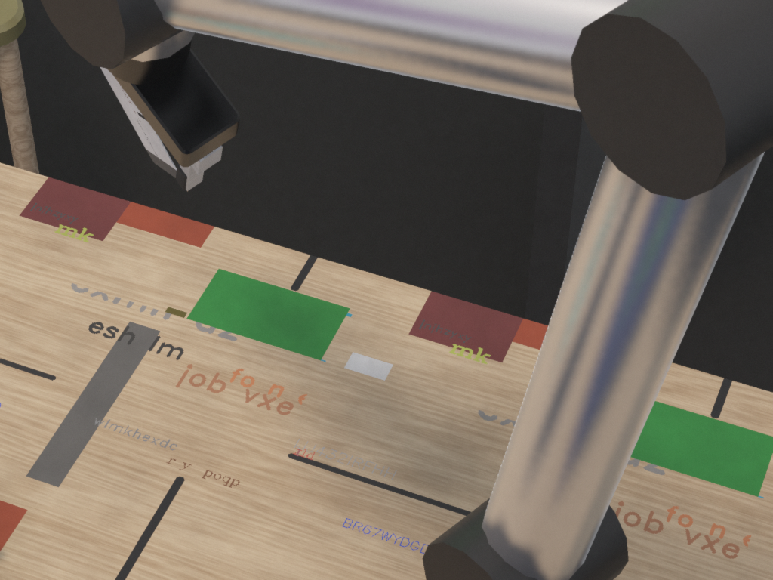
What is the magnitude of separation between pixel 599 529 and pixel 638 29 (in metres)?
0.460

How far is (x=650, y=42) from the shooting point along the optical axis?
780mm

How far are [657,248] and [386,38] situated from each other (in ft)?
0.524

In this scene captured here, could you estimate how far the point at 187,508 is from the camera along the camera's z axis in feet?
4.443

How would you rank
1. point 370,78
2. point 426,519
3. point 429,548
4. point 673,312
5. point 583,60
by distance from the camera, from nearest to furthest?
point 583,60, point 673,312, point 429,548, point 426,519, point 370,78

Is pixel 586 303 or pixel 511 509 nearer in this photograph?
pixel 586 303

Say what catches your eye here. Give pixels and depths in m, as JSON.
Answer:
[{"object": "card", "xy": [142, 128], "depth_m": 1.304}]

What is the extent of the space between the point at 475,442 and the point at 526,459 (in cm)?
34.1

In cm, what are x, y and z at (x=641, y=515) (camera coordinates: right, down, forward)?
(18.0, 15.9, 135.5)

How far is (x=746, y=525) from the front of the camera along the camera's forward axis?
4.429 ft

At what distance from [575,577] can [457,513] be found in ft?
0.687

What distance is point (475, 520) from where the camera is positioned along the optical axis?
3.821 ft

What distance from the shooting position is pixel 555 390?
3.274ft

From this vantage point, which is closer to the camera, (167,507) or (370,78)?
(167,507)

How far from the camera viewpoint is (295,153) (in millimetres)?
2675

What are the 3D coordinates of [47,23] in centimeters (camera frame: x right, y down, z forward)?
(-50.8, -39.8, 286.5)

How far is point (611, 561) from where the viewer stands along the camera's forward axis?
3.857ft

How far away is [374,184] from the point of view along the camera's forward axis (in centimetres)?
263.4
